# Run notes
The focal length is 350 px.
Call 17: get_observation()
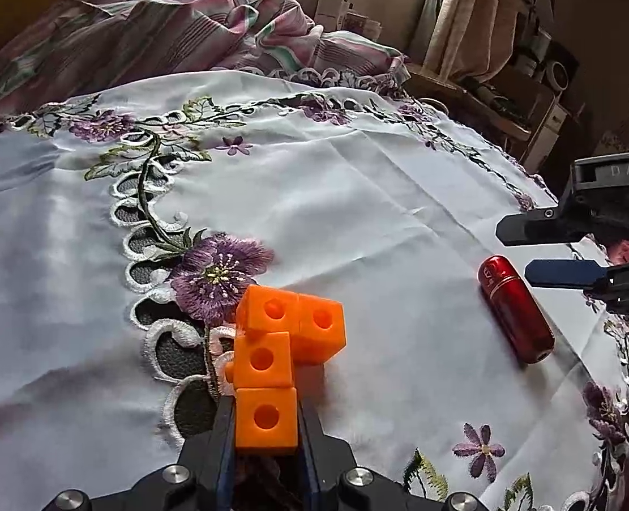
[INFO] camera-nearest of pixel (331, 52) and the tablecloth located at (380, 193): the tablecloth located at (380, 193)
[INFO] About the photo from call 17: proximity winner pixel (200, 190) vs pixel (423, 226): pixel (200, 190)
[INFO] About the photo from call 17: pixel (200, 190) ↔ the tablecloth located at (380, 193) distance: 13.6 cm
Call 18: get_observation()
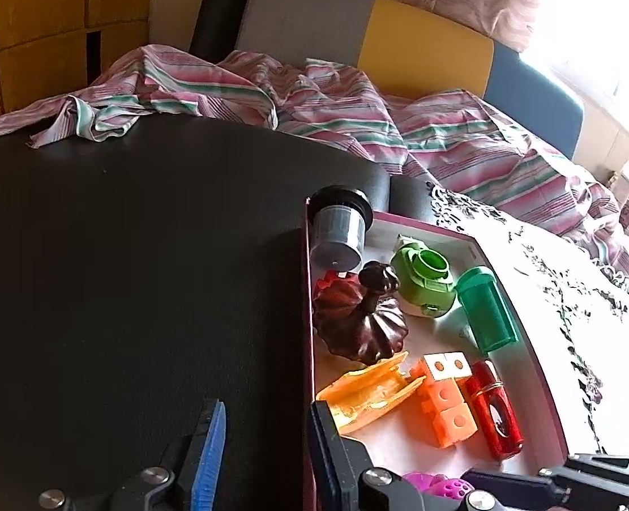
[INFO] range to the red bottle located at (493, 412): 19.5 cm
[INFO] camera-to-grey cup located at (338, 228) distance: 26.7 cm
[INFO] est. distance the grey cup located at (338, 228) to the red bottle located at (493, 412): 17.5 cm
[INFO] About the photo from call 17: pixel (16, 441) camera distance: 7.3 cm
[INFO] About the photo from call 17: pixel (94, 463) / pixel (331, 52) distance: 58.9 cm
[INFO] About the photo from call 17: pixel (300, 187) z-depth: 24.2 cm
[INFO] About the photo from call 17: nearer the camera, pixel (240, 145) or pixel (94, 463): pixel (94, 463)
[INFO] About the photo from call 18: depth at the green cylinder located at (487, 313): 24.9 cm
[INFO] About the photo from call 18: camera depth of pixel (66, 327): 19.1 cm
